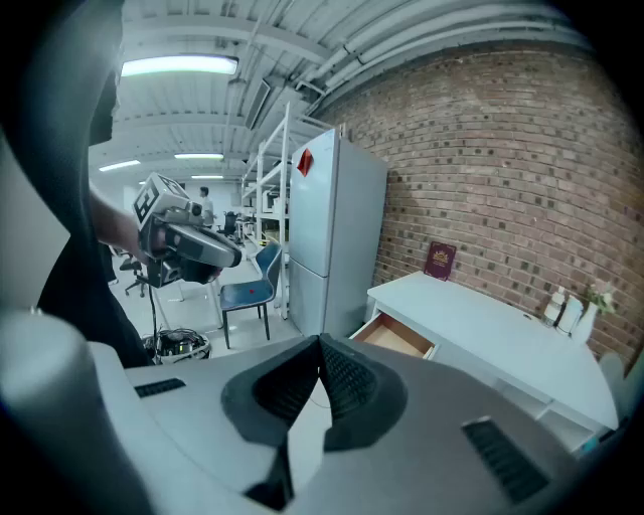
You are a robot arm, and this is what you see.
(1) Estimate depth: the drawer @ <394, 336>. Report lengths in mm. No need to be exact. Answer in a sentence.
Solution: The drawer @ <394, 336> sits about 654 mm away.
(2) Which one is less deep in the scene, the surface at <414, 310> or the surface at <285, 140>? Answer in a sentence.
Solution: The surface at <414, 310> is closer to the camera.
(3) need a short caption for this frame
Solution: Wrist-camera view of a workspace with a white desk, a fridge and a brick wall, with a person holding a device on the left.
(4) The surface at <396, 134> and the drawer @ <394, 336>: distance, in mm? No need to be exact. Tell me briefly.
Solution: Estimated: 1384 mm.
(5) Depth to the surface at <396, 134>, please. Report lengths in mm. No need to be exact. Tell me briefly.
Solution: 908 mm or so.
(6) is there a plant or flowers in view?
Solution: Yes, there are flowers in a white vase.
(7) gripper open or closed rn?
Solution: Looks closed, tips together
